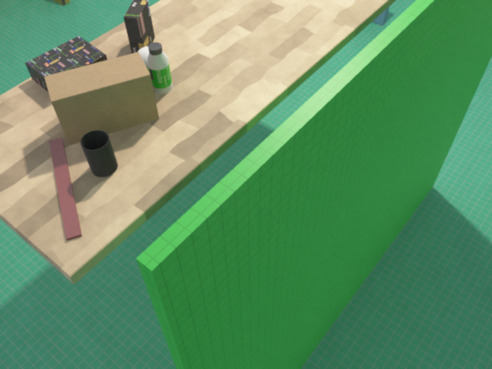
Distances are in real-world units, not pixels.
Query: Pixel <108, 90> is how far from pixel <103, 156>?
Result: 14 cm.
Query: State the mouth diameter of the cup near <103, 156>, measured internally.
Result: 5 cm.
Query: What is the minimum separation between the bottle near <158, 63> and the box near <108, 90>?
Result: 2 cm.
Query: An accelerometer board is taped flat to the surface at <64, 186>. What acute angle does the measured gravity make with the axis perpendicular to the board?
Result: 0 degrees.
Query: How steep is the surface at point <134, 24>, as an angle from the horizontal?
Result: 90 degrees.
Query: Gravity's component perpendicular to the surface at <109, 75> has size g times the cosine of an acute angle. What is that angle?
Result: 0 degrees.
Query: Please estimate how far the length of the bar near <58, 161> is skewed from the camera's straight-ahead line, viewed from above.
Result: 20 degrees.
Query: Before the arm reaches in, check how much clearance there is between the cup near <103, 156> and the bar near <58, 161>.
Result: 4 cm.
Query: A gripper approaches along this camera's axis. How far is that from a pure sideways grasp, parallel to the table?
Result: 51 degrees.
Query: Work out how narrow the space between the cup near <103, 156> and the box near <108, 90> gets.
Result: 6 cm.
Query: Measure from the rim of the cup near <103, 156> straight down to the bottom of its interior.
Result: 8 cm.
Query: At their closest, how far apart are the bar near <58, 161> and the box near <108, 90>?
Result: 1 cm.
